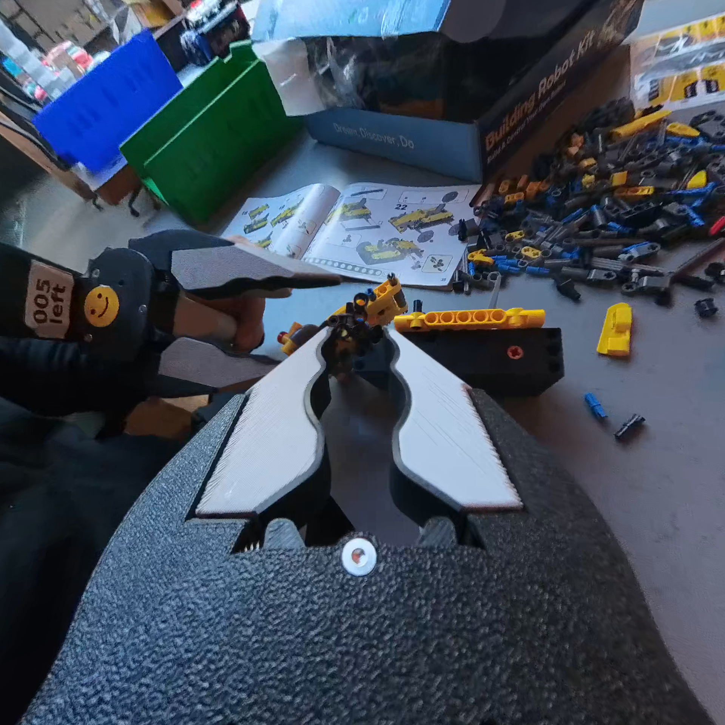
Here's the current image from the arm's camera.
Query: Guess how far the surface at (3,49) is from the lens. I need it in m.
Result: 2.595 m
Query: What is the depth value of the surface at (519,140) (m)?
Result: 0.287 m
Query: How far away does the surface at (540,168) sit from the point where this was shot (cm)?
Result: 26.7 cm
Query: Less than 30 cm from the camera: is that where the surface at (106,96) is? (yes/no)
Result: no
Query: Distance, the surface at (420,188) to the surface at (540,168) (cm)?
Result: 11.0 cm
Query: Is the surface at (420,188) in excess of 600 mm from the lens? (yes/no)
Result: no
